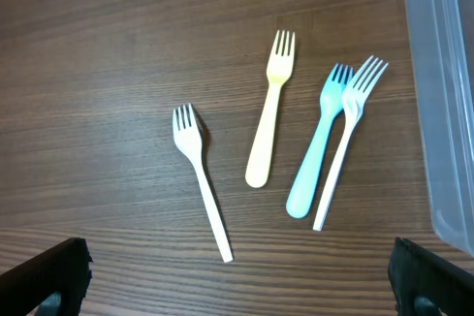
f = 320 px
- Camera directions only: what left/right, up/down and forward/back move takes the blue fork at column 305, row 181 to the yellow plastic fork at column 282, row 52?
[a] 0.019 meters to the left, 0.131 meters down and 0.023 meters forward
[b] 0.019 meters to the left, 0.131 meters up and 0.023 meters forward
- [b] 0.019 meters to the left, 0.131 meters up and 0.023 meters forward
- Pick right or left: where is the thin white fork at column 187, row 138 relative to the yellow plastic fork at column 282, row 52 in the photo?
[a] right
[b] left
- [b] left
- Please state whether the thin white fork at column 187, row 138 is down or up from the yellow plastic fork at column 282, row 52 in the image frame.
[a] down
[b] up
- [a] down
